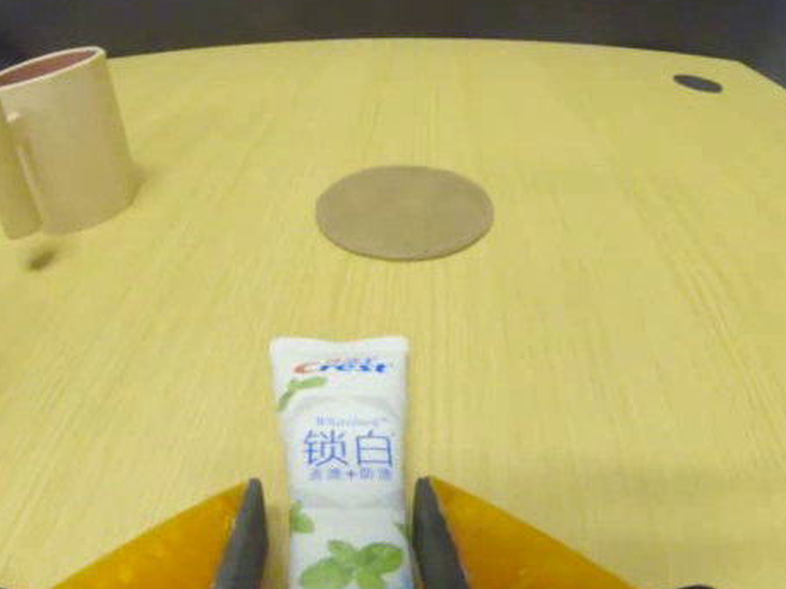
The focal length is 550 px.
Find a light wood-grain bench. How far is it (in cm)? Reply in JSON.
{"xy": [706, 339], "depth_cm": 20.0}
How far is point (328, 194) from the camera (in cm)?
31.9
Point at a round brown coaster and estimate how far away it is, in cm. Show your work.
Pixel: (404, 212)
Edges: (316, 213), (493, 213)
Apparent span = 493 - 316 = 177 px
Physical span ≈ 9.6 cm
Depth = focal length · physical span / apparent span = 550 · 9.6 / 177 = 29.8 cm
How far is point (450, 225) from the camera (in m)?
0.285
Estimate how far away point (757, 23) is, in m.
0.488
